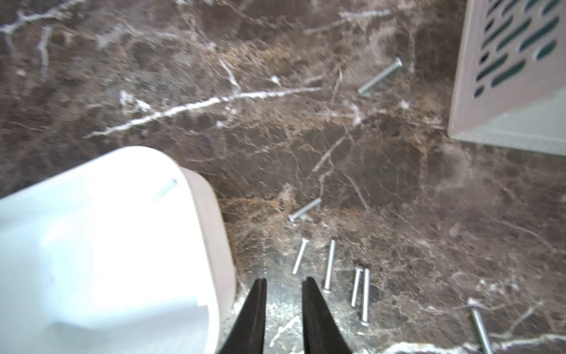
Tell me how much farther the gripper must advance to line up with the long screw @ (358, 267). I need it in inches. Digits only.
2.5
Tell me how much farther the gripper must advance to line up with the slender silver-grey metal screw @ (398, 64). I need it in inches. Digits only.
5.5
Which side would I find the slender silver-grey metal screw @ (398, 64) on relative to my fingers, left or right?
right
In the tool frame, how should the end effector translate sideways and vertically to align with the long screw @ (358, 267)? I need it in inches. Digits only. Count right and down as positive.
[2.7, 2.3]
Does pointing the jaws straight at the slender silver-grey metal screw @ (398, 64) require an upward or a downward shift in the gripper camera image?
up
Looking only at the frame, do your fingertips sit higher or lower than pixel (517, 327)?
higher
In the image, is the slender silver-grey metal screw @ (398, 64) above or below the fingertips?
above
